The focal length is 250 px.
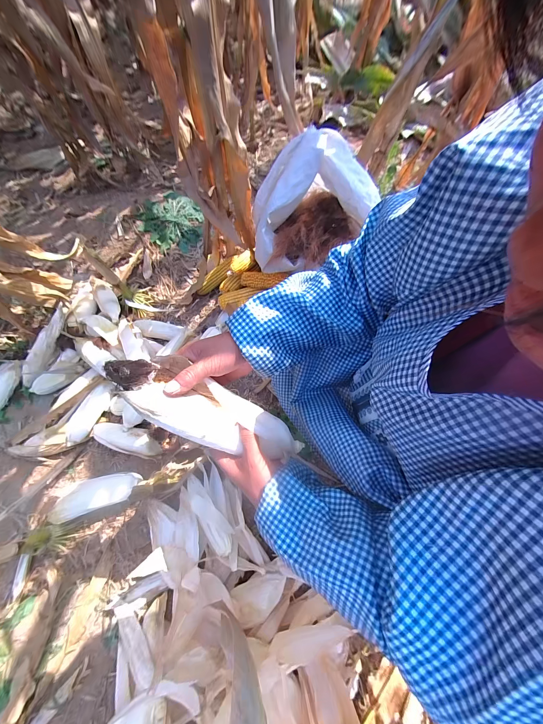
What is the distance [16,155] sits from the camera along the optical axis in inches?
47.30

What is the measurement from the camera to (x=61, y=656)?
1.847 feet

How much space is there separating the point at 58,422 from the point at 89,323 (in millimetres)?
307

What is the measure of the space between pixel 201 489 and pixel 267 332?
0.548 meters

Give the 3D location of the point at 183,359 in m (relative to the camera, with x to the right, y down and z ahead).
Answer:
(-0.112, -0.004, 0.316)

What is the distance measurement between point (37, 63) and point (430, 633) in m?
1.541

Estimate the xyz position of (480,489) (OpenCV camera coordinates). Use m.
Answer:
(0.135, 0.082, 0.160)

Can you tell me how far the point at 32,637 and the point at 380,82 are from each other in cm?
254.9

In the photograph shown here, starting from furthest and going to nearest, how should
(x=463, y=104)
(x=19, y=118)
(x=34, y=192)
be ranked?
(x=19, y=118) → (x=34, y=192) → (x=463, y=104)

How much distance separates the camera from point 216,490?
2.130ft

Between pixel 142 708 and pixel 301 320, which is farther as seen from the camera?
pixel 142 708

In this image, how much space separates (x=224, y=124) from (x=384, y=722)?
1172 mm

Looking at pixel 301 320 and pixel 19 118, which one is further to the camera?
pixel 19 118

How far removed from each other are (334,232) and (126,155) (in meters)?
1.184

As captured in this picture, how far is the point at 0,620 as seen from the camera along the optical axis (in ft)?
1.909

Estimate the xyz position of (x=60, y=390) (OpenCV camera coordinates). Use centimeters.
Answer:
(-66.6, 9.1, 78.5)

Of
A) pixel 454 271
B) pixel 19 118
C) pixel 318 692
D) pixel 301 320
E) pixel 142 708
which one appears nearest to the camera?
pixel 454 271

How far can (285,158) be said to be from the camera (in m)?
0.564

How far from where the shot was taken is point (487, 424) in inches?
6.68

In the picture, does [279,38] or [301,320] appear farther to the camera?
[279,38]

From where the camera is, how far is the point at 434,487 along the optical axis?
7.39 inches

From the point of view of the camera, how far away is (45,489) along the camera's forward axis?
26.90 inches

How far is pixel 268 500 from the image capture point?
28.4 centimetres
